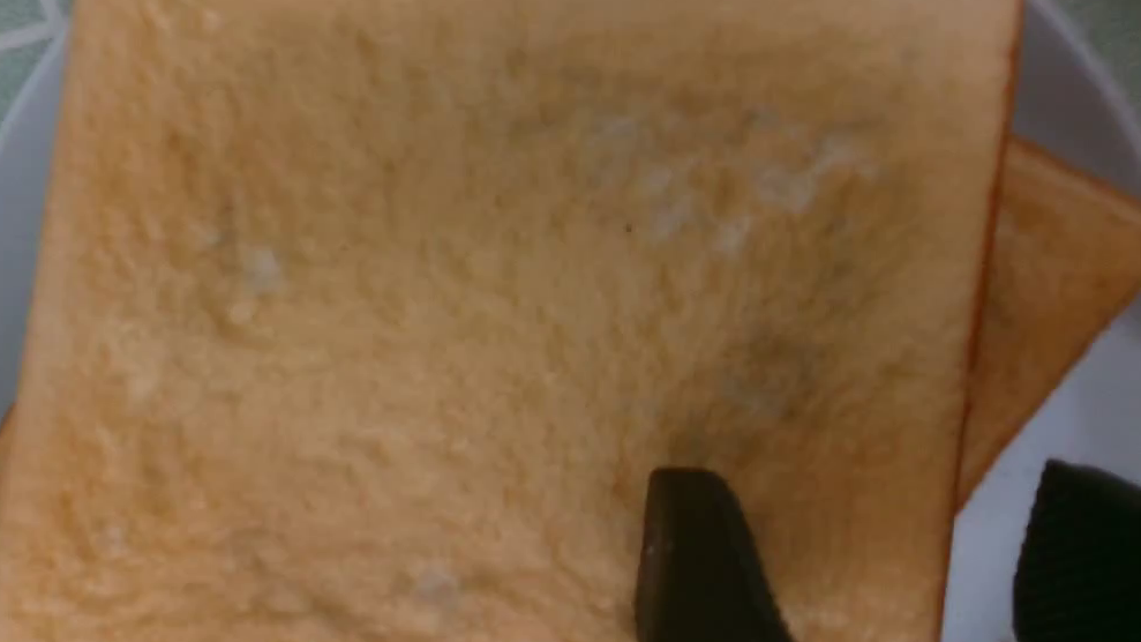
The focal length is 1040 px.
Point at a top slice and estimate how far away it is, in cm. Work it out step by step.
Location: (477, 268)
Edges: (36, 288), (971, 331)
Size in the image = sqrt((971 - 36)**2 + (331 - 288)**2) = 936 px
True size ~ 11.5 cm
Distance = focal length * true size / size in the image = 1040 * 11.5 / 936 = 12.8 cm
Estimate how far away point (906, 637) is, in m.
0.125
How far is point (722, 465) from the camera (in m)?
0.128
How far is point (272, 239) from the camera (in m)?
0.132
